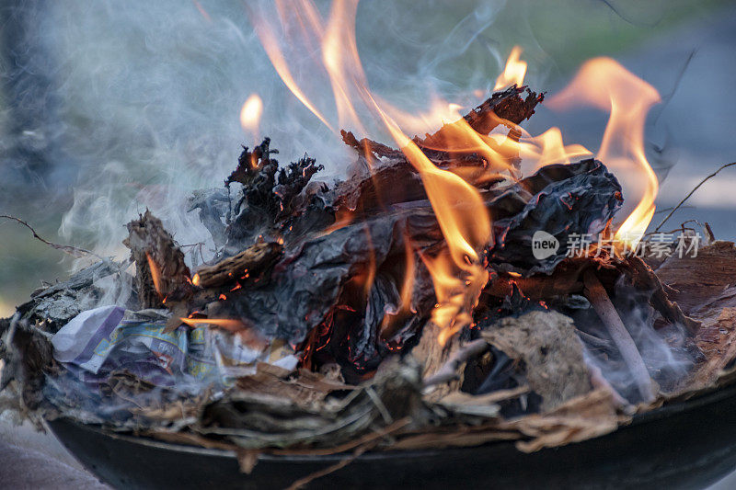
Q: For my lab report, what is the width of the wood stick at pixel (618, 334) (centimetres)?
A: 0.9 cm
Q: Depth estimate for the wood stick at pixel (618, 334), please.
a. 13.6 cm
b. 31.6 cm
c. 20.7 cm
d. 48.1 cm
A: b
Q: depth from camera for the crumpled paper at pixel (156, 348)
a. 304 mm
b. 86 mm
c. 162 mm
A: a
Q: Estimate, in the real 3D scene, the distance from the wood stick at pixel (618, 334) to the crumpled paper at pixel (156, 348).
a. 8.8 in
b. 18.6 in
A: a
